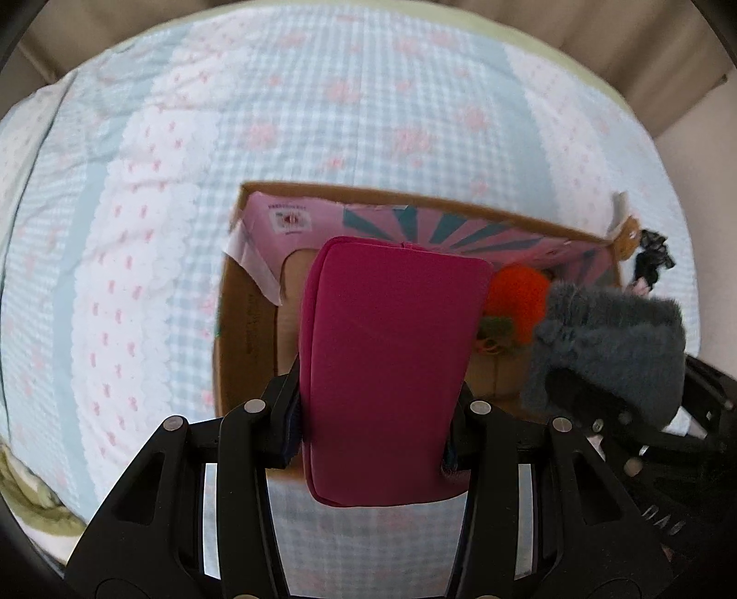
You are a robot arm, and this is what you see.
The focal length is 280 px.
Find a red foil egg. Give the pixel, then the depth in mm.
I can't answer that: there isn't a red foil egg in the photo.
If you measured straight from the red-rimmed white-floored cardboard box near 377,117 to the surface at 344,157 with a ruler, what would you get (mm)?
No red-rimmed white-floored cardboard box in view, so I can't say.
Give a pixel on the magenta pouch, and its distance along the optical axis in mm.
392,360, 78 mm
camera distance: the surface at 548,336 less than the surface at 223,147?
yes
